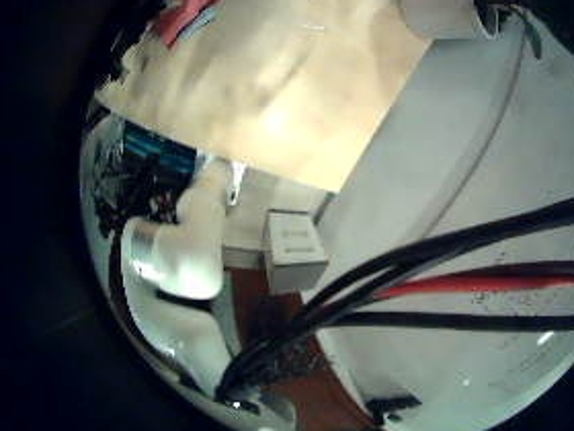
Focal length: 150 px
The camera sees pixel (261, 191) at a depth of 130 cm.
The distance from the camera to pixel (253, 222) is 152 cm.
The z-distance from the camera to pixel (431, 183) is 48 cm.
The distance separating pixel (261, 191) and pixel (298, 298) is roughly 96 cm.
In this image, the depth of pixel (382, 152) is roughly 77 cm.
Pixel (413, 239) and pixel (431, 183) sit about 29 cm from each other.
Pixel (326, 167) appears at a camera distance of 40 cm.
